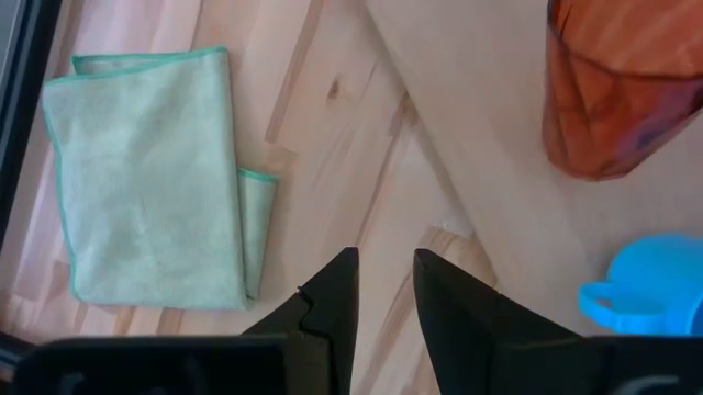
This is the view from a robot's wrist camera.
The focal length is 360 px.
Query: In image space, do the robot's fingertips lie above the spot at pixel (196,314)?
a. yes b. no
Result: a. yes
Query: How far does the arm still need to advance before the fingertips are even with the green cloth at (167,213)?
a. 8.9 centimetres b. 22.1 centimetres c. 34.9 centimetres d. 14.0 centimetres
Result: b. 22.1 centimetres
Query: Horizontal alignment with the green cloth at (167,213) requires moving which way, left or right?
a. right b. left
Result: b. left
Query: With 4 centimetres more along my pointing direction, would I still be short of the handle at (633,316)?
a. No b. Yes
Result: b. Yes
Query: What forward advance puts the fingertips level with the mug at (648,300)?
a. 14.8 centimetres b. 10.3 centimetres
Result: b. 10.3 centimetres
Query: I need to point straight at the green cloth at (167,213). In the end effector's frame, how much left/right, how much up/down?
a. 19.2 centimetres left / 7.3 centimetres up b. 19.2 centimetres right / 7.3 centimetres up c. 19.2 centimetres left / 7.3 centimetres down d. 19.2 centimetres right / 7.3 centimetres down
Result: c. 19.2 centimetres left / 7.3 centimetres down
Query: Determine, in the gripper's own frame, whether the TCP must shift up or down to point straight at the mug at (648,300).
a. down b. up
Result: a. down
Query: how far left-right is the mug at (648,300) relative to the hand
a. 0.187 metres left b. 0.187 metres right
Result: b. 0.187 metres right
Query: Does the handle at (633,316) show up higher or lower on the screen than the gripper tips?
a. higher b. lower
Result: b. lower
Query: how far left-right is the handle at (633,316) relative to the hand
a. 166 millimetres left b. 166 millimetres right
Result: b. 166 millimetres right
